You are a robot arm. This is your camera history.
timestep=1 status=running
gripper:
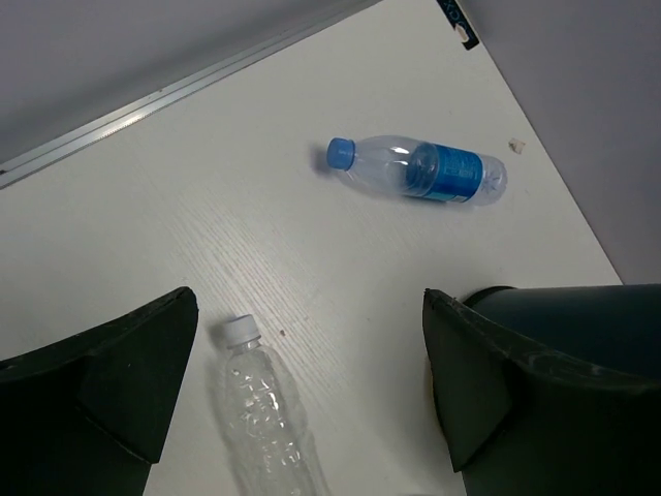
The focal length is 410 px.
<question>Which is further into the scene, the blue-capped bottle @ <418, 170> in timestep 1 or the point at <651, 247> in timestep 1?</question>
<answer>The point at <651, 247> in timestep 1.</answer>
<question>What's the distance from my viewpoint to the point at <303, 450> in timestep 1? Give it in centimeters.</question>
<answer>40.8 cm.</answer>
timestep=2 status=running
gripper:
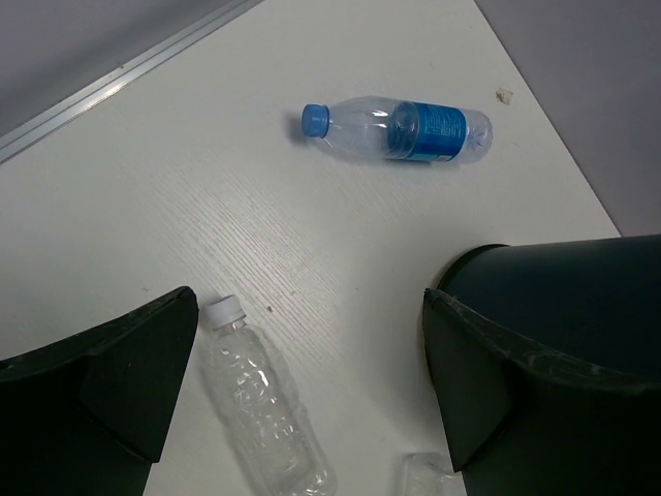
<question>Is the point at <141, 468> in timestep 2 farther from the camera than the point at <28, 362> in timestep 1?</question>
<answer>Yes.</answer>
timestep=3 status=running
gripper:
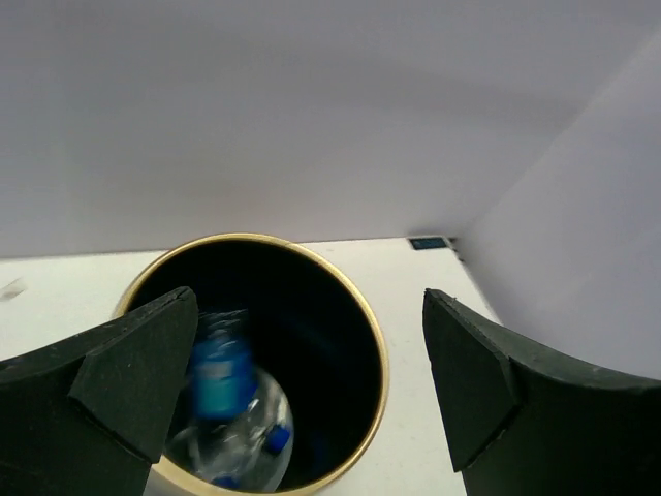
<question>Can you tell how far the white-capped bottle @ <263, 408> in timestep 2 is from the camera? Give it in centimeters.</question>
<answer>40.5 cm.</answer>
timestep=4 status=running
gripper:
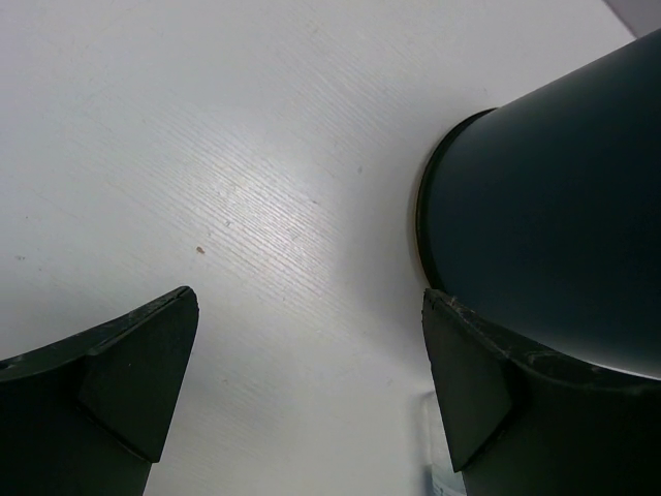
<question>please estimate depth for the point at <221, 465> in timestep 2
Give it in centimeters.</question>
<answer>38.6 cm.</answer>
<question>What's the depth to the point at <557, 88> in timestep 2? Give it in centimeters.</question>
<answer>55.6 cm.</answer>
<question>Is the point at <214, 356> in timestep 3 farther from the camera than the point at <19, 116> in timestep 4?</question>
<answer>Yes.</answer>
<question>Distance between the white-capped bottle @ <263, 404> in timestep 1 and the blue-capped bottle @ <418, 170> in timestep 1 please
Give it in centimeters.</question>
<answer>29.3 cm.</answer>
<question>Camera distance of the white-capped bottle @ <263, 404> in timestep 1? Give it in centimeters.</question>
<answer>39.7 cm.</answer>
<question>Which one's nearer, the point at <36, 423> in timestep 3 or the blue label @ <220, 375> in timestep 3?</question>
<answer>The point at <36, 423> in timestep 3.</answer>
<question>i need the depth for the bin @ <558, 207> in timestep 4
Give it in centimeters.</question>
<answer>22.4 cm.</answer>
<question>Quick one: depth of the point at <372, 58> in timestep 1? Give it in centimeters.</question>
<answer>50.5 cm.</answer>
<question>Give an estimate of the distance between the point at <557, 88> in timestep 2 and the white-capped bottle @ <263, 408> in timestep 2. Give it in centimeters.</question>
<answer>56.3 cm.</answer>
